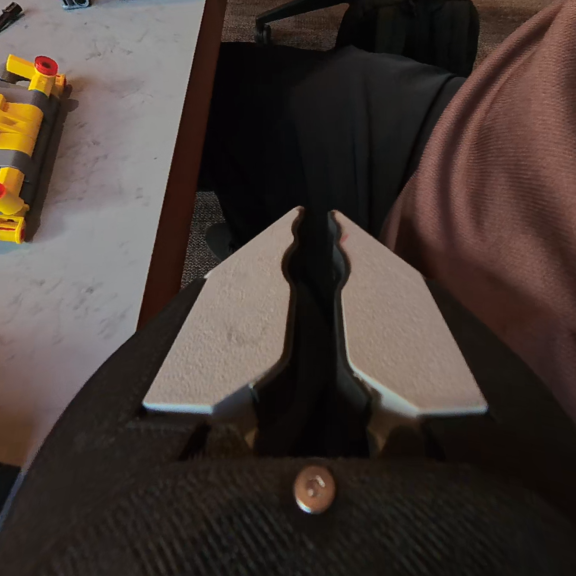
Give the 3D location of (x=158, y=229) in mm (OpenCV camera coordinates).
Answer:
(-49, -25, 138)

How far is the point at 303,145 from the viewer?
262 mm

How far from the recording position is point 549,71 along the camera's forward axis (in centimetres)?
11.2

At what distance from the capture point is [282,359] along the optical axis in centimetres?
7.6

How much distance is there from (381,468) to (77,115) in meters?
0.185

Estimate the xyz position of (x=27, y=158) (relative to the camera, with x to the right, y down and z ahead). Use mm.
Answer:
(-97, -51, 136)

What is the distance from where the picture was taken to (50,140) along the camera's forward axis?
152 millimetres

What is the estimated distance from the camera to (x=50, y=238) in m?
0.138

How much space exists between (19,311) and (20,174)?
5.0 cm

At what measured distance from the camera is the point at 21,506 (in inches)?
2.35

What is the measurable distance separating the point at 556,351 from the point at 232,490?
0.347 ft

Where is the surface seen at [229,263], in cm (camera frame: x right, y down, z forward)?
(-1.6, -0.8, 10.2)

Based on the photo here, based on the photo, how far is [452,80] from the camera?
265mm

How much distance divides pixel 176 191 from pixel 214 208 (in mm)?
800

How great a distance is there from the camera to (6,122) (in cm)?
13.6

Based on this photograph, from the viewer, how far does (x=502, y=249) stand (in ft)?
0.407
